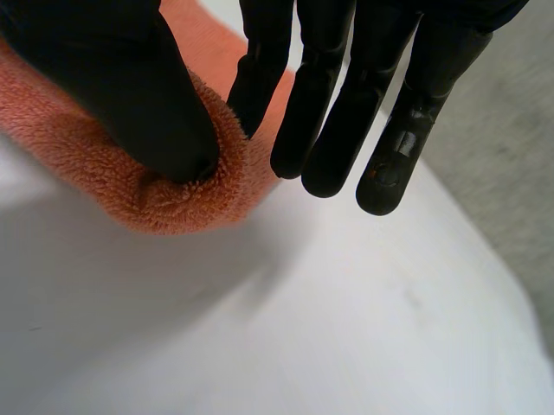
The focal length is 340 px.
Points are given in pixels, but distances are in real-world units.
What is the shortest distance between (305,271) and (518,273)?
56.0 centimetres

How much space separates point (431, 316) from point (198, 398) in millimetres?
230

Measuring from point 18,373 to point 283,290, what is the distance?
12.2 centimetres

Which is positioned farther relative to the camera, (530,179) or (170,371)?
(530,179)

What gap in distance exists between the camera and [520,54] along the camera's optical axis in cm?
50.0

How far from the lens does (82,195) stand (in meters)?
0.142

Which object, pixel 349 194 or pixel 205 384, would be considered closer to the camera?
pixel 205 384

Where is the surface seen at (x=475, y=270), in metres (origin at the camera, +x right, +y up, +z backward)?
(0.269, -0.088, -0.452)

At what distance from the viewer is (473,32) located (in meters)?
0.094

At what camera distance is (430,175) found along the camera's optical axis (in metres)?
0.584

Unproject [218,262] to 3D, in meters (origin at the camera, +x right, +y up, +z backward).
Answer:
(-0.028, -0.029, -0.171)

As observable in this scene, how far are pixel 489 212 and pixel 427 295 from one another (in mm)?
369

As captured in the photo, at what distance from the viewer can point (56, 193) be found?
0.443 feet

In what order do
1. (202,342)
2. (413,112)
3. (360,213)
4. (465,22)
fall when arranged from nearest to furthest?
(465,22) < (413,112) < (202,342) < (360,213)

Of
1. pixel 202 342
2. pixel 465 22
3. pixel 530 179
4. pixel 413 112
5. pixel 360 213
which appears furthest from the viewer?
pixel 530 179

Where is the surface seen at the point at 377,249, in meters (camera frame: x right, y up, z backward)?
(0.088, -0.038, -0.289)

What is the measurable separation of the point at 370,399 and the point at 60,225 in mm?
178

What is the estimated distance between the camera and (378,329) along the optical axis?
22.9 centimetres

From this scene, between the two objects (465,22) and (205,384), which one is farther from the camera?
(205,384)

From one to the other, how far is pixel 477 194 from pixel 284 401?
0.564m

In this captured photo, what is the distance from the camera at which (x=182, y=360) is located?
0.133 metres

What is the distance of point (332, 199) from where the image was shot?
28.7 centimetres

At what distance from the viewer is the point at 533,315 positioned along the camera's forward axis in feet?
1.776
